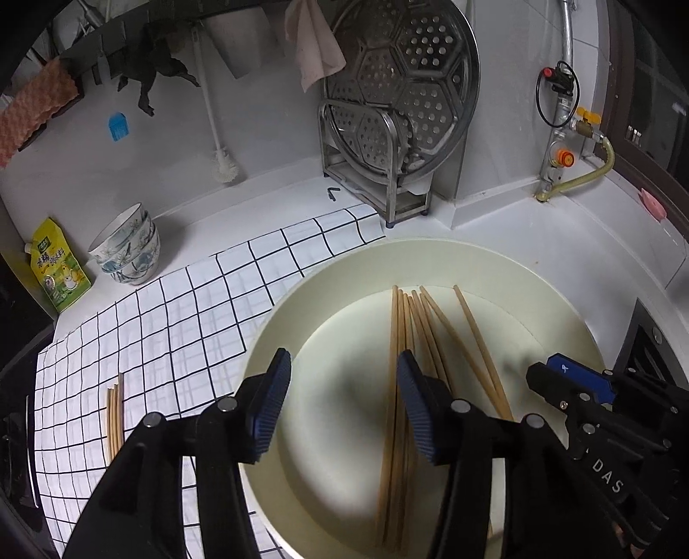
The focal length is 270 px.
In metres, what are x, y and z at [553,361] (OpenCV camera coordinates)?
(0.145, 0.050, 0.134)

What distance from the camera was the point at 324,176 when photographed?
19.60 inches

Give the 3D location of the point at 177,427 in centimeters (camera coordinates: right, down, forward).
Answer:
(-5.6, 4.7, 6.7)

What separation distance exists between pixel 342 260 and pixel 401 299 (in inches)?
2.91

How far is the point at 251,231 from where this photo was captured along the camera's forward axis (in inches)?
15.59

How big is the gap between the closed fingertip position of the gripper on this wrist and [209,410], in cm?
7.4

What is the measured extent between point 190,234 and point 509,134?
0.568m

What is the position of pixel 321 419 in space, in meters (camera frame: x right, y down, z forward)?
(-0.017, 0.104, 0.190)

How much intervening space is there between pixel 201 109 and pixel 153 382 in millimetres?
406

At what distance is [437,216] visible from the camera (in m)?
0.384

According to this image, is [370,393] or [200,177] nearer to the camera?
[370,393]

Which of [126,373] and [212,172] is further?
[212,172]

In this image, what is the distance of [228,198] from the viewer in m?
0.439

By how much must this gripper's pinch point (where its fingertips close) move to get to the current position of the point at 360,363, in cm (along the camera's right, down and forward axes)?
(1.4, 3.0, 8.9)

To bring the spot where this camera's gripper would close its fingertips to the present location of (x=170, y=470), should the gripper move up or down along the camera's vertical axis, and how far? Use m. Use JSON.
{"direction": "down", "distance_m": 0.019}

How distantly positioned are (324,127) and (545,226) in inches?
17.82

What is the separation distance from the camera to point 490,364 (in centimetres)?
20.6

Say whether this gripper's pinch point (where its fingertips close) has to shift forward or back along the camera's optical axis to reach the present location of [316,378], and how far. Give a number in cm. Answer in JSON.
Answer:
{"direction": "forward", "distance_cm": 8.3}

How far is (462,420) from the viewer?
0.068m

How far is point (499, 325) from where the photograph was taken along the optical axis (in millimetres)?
233

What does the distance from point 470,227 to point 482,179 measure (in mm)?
81

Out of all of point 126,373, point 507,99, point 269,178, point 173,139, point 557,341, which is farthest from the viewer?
point 269,178

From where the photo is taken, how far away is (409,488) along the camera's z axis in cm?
14.7

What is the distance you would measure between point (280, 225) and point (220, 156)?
17.0 centimetres

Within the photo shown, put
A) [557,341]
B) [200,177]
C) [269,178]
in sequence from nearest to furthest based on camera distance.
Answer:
[557,341], [200,177], [269,178]

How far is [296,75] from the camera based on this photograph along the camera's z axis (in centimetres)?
34.1
